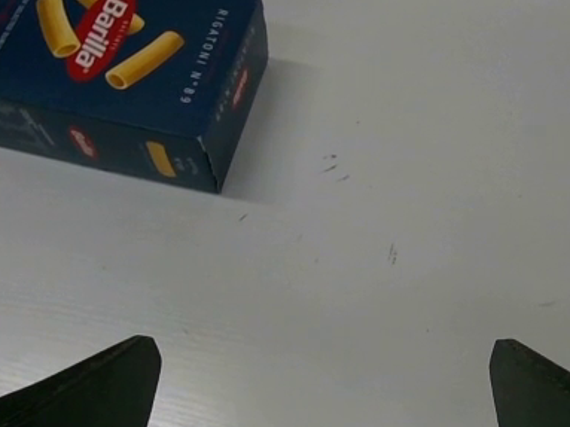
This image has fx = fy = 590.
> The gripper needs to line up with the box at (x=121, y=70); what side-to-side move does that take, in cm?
15.1 centimeters left
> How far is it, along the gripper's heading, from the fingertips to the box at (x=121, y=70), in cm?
~28.4 centimeters
